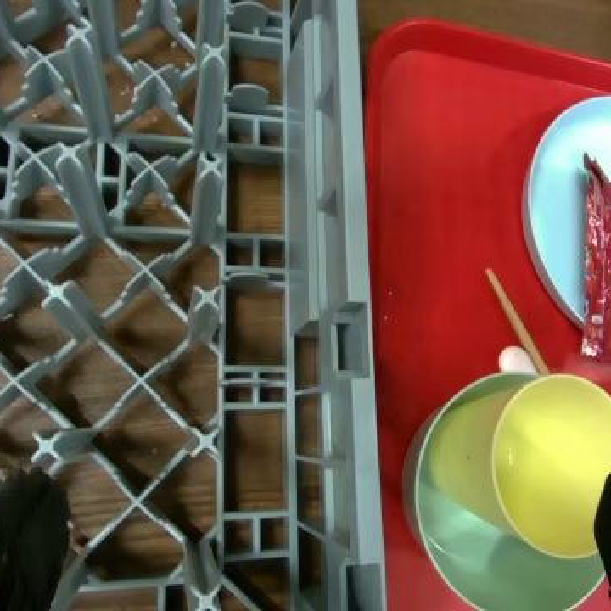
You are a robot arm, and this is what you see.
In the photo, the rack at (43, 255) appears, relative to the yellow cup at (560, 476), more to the left.
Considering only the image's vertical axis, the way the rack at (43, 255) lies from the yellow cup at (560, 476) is up.
